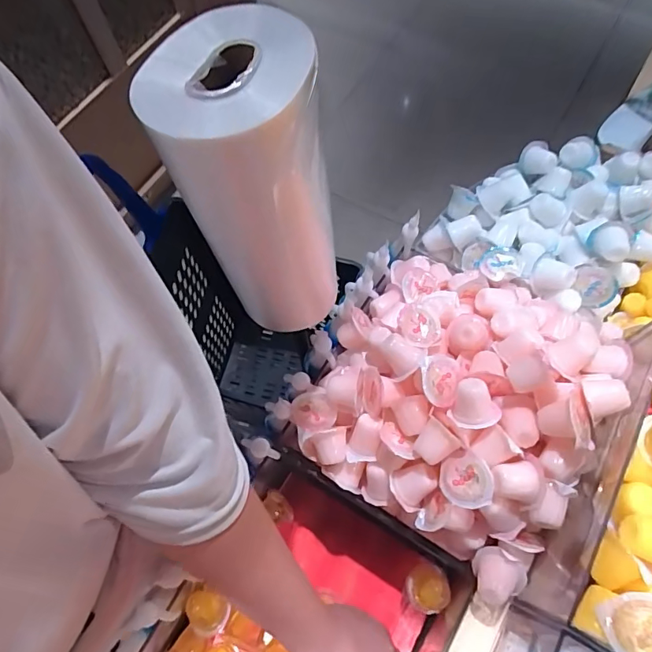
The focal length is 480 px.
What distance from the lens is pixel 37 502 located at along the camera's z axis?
0.26 m

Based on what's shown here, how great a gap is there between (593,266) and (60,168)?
1.794 ft

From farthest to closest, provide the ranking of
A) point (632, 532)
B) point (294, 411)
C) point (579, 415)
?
point (294, 411), point (579, 415), point (632, 532)

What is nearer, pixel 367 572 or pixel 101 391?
pixel 101 391

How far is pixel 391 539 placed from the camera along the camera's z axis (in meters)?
0.60

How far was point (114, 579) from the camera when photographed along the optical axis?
38.4 centimetres

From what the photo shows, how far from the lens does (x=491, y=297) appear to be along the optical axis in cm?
52.9

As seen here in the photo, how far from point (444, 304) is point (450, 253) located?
129 mm

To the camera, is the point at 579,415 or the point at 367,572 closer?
the point at 579,415

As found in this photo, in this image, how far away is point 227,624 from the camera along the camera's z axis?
20.78 inches

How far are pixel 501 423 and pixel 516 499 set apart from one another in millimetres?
69

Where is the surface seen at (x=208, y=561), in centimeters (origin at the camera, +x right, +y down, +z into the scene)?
(-8.3, 16.7, 33.7)

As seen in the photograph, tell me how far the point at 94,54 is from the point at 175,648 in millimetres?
1492

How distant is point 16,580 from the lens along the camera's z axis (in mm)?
265

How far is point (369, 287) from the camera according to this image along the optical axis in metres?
0.57

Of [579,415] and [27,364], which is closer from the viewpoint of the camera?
[27,364]

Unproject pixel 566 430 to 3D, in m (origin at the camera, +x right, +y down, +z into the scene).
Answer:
(0.212, 0.092, 0.421)

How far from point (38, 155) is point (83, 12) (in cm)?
139.3

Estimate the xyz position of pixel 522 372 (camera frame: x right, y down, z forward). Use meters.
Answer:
(0.185, 0.043, 0.449)

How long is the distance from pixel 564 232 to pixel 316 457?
414 millimetres

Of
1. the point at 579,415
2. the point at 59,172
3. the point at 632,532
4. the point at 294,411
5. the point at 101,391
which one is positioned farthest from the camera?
the point at 294,411

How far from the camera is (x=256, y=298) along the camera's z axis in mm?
447

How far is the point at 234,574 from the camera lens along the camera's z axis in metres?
0.34
